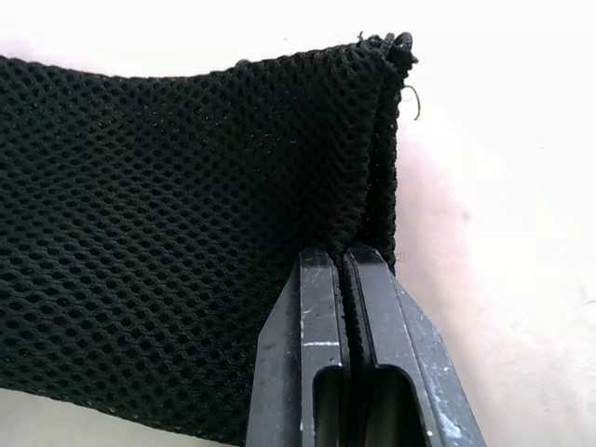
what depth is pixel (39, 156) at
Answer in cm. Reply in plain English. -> Pixel (39, 156) has a depth from the camera of 10.9 cm.
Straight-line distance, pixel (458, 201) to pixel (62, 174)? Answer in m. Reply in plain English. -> The distance of pixel (458, 201) from pixel (62, 174) is about 0.119 m.
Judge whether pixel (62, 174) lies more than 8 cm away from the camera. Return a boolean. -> true
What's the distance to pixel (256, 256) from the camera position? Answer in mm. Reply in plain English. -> Relative to the camera, pixel (256, 256) sits at a depth of 100 mm.
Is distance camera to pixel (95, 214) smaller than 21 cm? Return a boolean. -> true
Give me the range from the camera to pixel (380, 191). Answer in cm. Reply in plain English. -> Relative to the camera, pixel (380, 191) sits at a depth of 9.1 cm.
